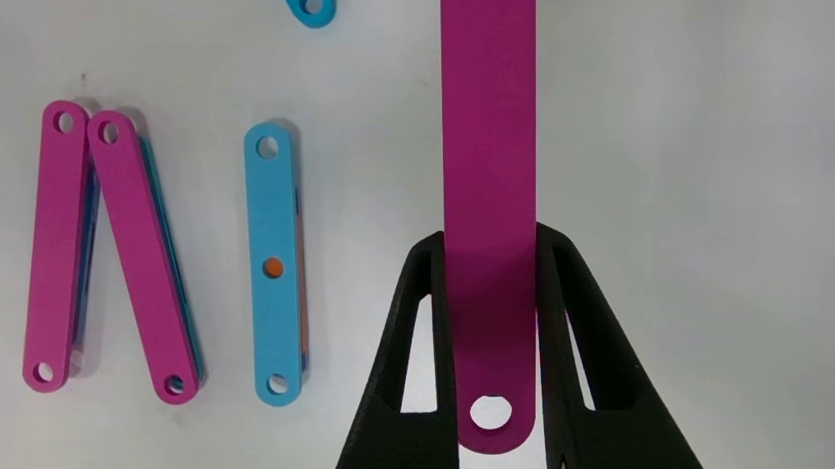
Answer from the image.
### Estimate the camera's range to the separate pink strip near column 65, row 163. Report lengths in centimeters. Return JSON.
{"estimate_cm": 22.7}

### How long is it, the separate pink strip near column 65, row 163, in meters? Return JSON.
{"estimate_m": 0.128}

